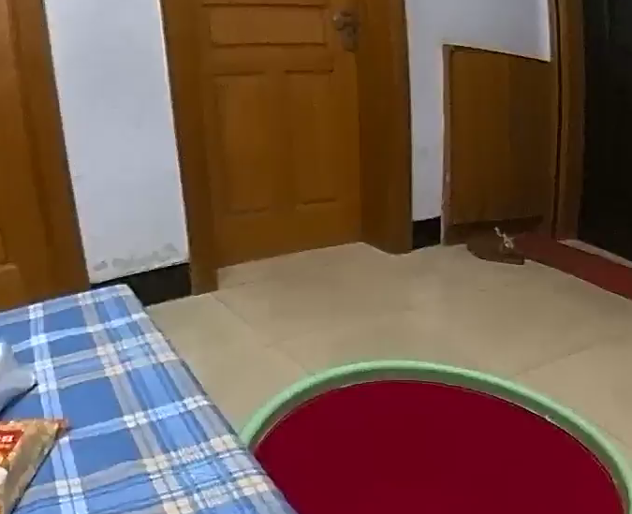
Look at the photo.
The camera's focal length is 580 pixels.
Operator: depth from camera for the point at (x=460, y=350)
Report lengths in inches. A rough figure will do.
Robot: 64 inches
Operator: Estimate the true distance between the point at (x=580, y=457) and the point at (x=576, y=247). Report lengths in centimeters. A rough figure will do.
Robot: 262 centimeters
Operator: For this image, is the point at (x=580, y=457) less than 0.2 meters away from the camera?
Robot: no
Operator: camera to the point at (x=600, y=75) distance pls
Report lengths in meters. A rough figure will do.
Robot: 2.54 meters
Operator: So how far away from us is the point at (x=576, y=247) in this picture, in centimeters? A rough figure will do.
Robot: 269 centimeters
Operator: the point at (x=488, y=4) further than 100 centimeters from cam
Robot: yes
